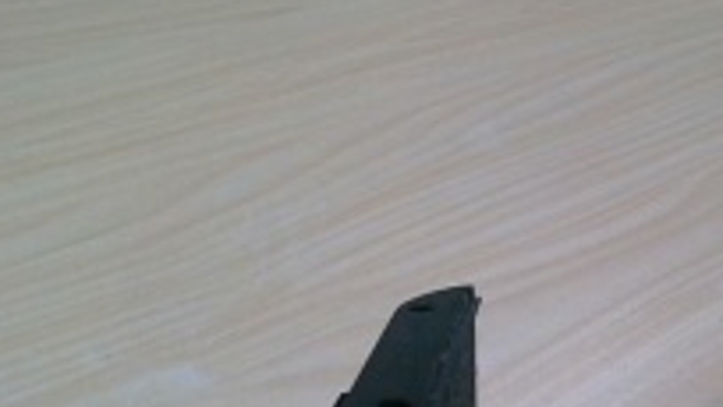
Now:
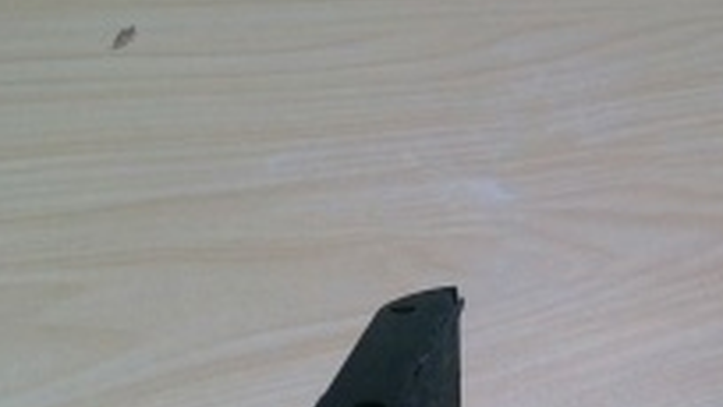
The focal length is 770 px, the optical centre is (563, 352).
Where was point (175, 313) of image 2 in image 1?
out of view
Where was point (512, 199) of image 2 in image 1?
[210, 383]
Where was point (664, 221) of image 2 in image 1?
hidden
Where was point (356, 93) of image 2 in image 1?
[29, 293]
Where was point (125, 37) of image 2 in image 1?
out of view
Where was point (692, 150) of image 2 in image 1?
[420, 267]
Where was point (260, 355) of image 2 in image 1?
out of view
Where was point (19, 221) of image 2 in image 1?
out of view
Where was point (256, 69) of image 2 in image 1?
out of view
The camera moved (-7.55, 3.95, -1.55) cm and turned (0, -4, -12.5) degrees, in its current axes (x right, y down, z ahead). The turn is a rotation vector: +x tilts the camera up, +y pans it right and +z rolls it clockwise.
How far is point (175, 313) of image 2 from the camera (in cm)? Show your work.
In image 1: out of view, so can't triangulate
Depth ≈ 20.7 cm
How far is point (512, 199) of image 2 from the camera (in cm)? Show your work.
In image 1: (210, 383)
Lens distortion: small
With the camera's turn undone = (210, 383) rotated by (0, 4, 12.5) degrees = (274, 313)
Disparity in x = 274 − 512 = -238 px
Pixels from centre = 274 − 563 = -289 px
Depth = (focal length × move right − pixels from centre × move ahead) / disparity = (770 × (-7.55) − (-289) × (-1.55)) / (-238) = (-5813.5 − 447.95) / (-238) = -6261.45 / (-238) = 26.3 cm
